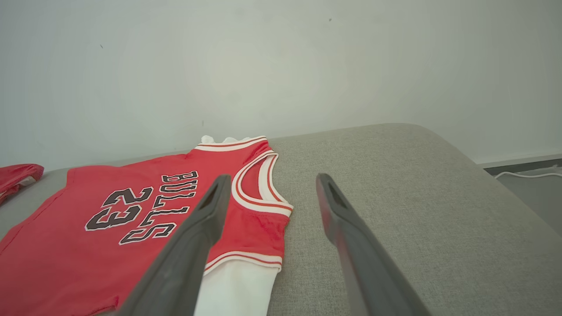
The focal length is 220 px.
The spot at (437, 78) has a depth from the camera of 54.4 cm.
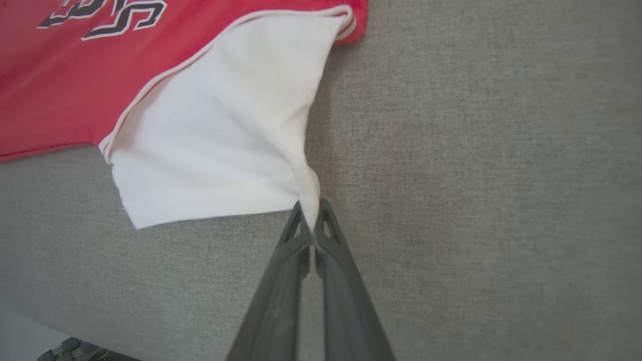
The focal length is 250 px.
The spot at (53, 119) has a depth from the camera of 15.7 cm.
